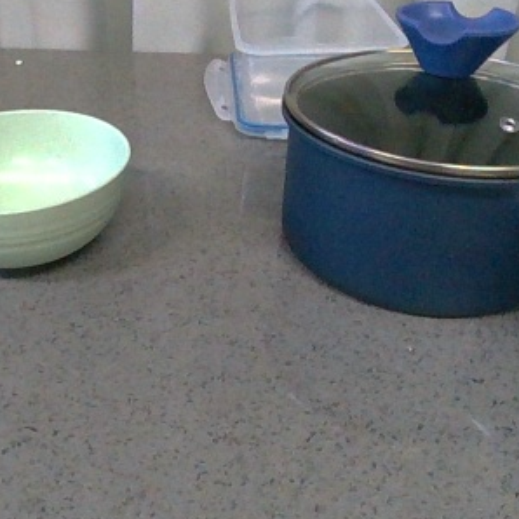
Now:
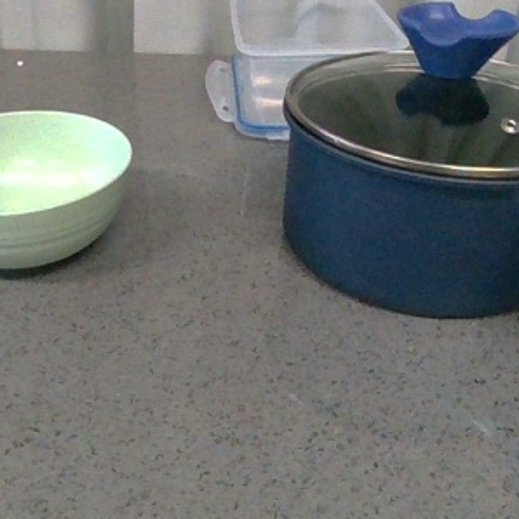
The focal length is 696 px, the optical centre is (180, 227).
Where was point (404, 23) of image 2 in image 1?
[403, 22]
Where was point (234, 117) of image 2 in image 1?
[232, 116]
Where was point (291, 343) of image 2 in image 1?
[289, 343]
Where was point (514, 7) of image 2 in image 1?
[513, 6]
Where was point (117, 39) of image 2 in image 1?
[116, 38]
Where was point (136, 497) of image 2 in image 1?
[134, 496]
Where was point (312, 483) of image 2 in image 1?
[310, 482]
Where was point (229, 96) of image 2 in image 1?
[227, 95]
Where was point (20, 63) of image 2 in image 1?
[18, 62]
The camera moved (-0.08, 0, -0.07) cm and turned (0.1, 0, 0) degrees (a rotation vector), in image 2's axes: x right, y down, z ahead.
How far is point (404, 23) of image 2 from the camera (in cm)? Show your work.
Match in image 1: (403, 22)
Lens distortion: small
Without the rotation = (403, 22) rotated by (-0.1, 0, 0) degrees = (403, 23)
Shift in x = 403 - 404 = -1 px, too small to triangulate
Depth by eye ~ 35.8 cm
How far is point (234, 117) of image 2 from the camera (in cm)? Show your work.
Match in image 1: (232, 116)
Lens distortion: small
Without the rotation = (232, 116) rotated by (-0.1, 0, 0) degrees = (232, 117)
Shift in x = 232 - 234 = -2 px, too small to triangulate
Depth by eye ~ 57.1 cm
